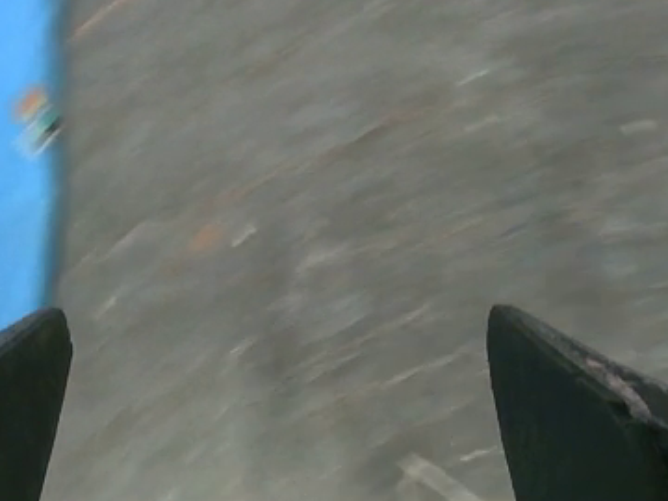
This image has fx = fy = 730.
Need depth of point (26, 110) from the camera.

33.8 centimeters

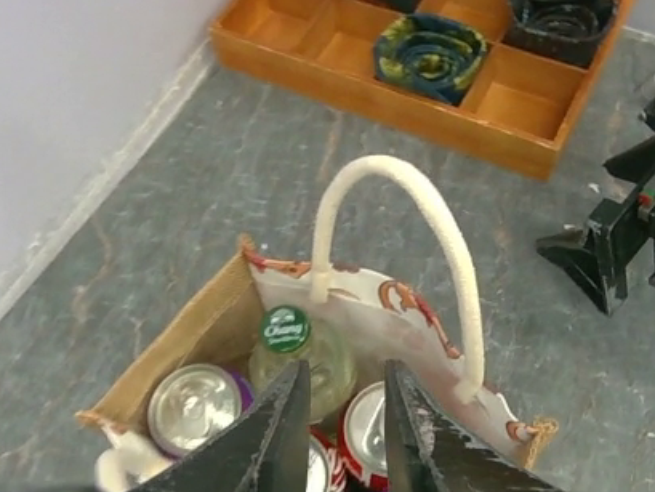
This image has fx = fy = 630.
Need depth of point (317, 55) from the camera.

62.7 centimeters

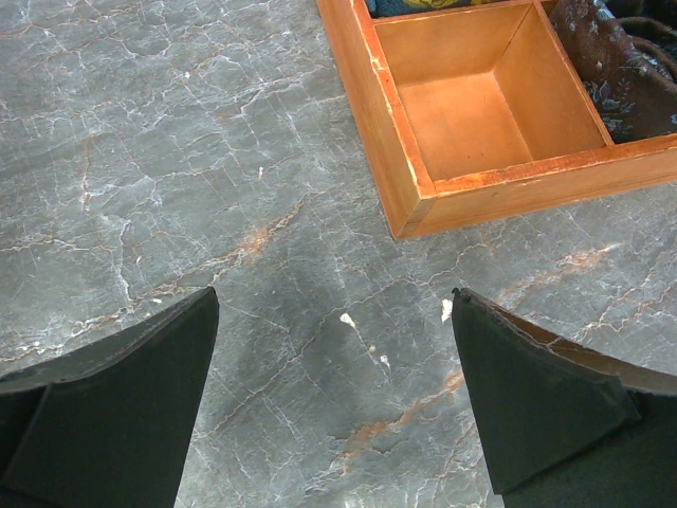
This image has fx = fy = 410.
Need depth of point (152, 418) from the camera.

10.1 centimeters

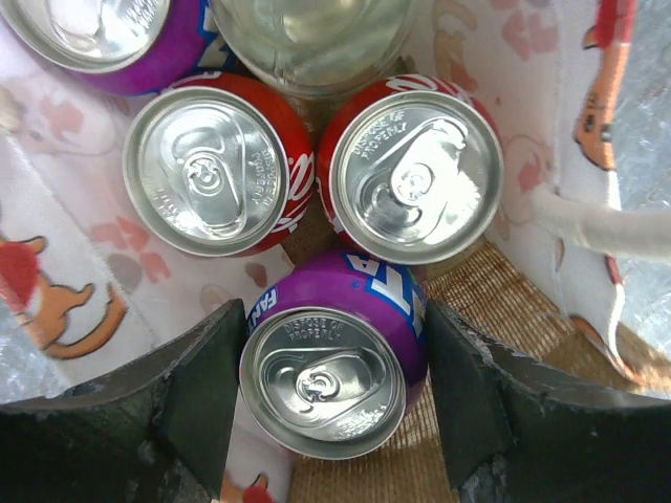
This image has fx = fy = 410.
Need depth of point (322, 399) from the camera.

12.7 centimeters

